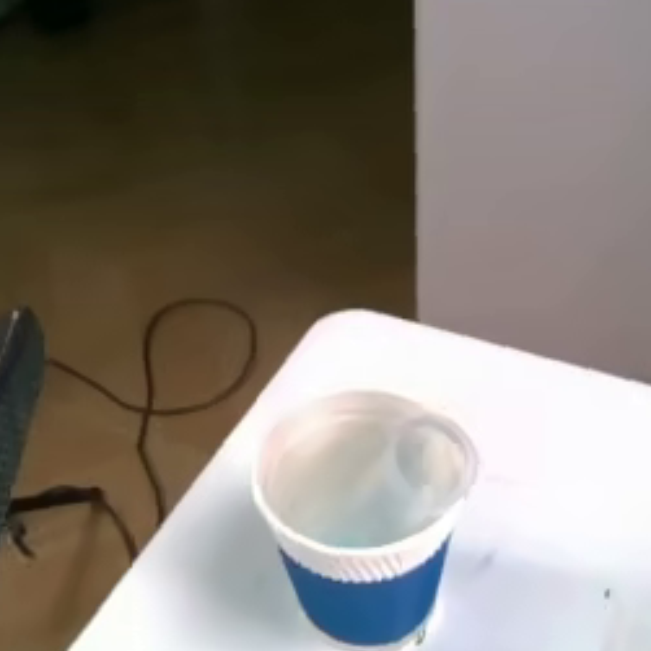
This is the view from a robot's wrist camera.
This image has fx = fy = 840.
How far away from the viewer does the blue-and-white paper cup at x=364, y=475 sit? ~299 mm
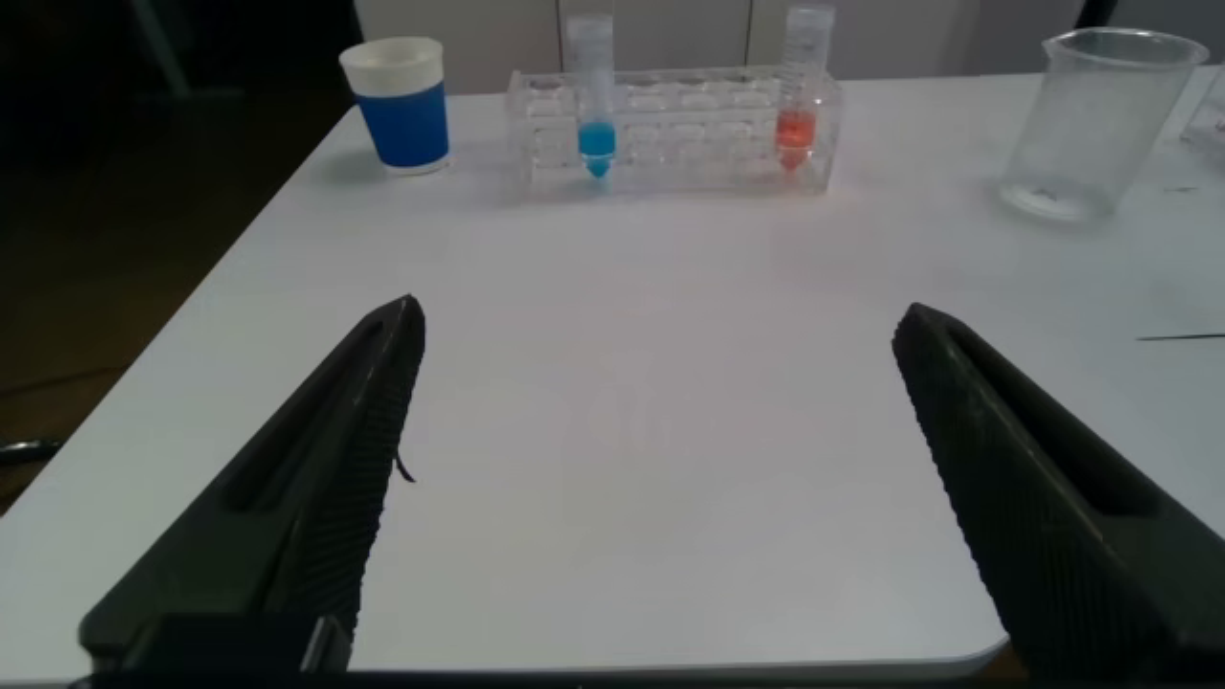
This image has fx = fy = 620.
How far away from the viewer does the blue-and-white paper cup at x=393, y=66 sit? ~449 mm
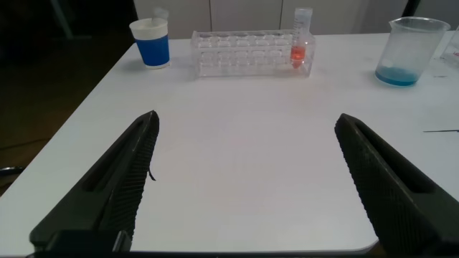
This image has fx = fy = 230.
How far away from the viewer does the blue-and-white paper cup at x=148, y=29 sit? ~459 mm
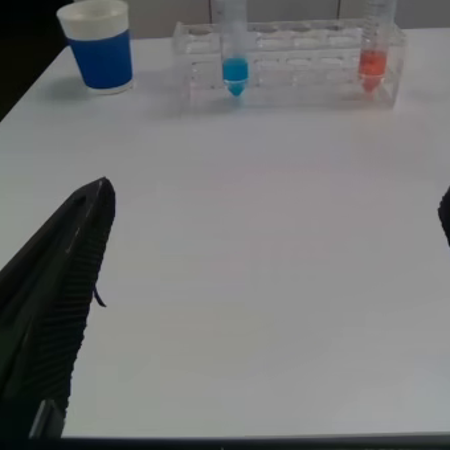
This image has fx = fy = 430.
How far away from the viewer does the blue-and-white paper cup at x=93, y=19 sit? ~449 mm
